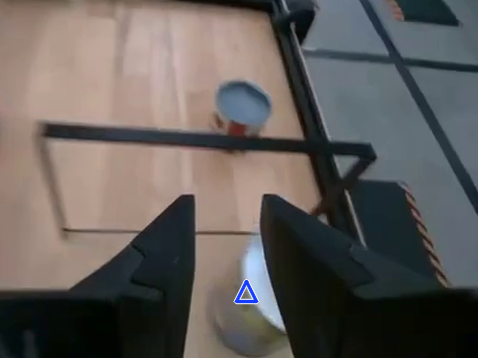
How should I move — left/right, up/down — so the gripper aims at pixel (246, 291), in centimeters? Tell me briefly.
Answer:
Move 1.7 cm to the right and 9.3 cm down to align with pixel (246, 291).
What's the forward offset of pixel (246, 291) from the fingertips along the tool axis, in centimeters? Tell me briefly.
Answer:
7.5 cm more.
